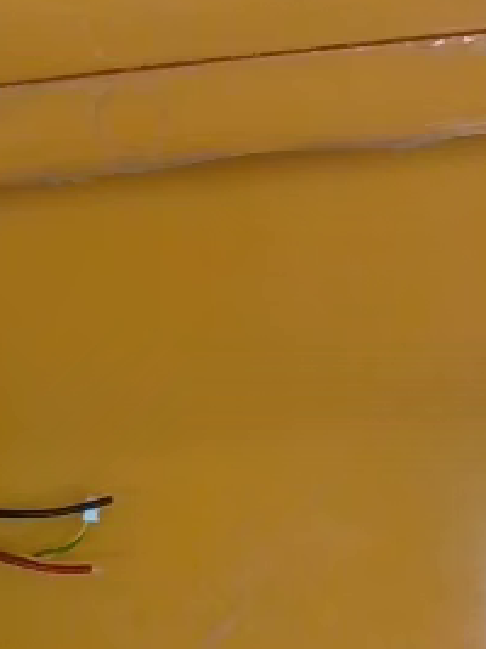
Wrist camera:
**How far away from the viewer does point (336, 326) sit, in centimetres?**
23.7 centimetres

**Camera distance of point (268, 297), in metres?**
0.233 metres

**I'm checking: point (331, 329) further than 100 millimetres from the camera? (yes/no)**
yes

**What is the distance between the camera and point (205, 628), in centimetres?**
26.3 centimetres

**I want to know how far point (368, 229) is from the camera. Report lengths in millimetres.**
230 millimetres

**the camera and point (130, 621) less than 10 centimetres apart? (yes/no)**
no

